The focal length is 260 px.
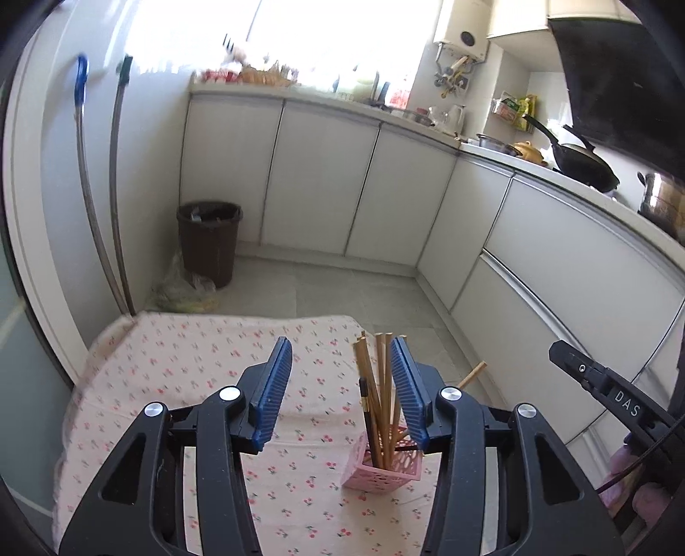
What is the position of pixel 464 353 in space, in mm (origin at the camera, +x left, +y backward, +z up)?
(-499, -968, -303)

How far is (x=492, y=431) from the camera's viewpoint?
0.208 feet

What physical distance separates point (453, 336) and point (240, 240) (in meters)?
1.047

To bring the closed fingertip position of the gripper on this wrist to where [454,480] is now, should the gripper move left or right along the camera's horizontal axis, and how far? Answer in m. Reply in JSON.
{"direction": "right", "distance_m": 0.027}

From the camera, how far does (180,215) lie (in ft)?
2.568

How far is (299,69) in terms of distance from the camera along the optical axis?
1.181 m

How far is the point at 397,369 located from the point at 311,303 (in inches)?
37.90

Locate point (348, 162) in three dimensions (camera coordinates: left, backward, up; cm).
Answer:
(-2.5, -102.0, 48.2)

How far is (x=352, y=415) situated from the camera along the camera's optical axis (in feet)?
1.268

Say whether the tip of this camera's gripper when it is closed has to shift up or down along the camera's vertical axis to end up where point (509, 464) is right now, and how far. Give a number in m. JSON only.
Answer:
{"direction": "down", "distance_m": 0.022}

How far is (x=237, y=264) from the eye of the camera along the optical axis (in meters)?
1.151

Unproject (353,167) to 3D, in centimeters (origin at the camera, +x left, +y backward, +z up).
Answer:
(-4.8, -103.7, 46.8)

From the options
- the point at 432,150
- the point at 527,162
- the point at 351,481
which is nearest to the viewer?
the point at 351,481

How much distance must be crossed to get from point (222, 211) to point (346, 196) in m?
0.525

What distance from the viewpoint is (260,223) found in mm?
1106

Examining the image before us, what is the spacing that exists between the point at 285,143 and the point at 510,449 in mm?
1094

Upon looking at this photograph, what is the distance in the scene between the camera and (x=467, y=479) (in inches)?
1.74

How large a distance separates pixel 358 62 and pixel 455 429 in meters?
1.495

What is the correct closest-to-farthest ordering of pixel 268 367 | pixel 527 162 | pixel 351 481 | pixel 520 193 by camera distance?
1. pixel 268 367
2. pixel 351 481
3. pixel 527 162
4. pixel 520 193

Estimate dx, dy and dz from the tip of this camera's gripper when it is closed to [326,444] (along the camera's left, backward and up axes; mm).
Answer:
(24, -208, -211)

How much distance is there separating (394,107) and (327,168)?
0.521m

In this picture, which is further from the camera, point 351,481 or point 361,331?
point 361,331

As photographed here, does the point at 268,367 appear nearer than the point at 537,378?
Yes

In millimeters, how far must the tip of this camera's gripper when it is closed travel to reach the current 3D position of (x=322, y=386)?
329

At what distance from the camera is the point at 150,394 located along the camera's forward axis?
0.307 meters

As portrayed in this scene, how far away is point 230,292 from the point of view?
974mm
